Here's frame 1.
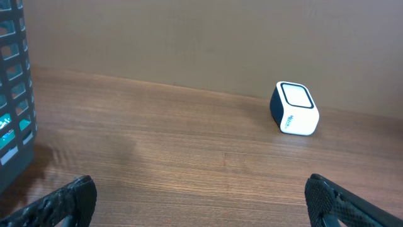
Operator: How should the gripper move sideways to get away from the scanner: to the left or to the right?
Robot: Left
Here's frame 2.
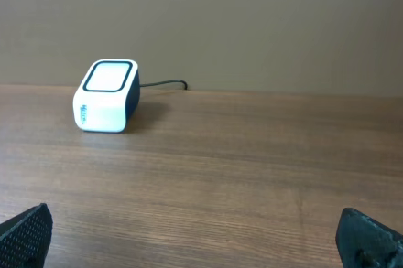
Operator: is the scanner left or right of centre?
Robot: Left
